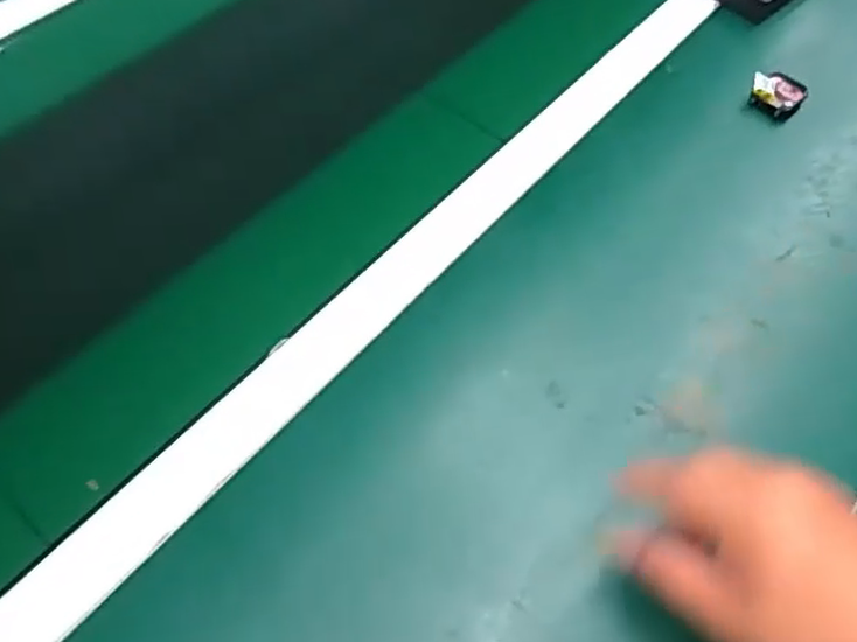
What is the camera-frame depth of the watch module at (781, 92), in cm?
64.0
